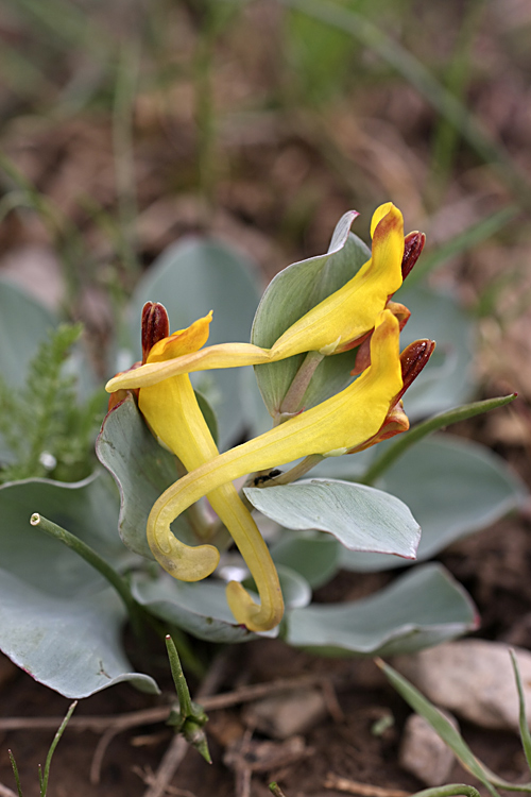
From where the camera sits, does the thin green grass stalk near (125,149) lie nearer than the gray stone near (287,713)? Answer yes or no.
no
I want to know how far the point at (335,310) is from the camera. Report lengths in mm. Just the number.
92
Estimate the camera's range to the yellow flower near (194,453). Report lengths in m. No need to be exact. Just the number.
0.09
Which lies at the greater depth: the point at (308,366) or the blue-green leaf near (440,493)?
blue-green leaf near (440,493)
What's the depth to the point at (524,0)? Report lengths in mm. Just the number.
253
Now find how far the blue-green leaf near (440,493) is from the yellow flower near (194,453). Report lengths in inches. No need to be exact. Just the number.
2
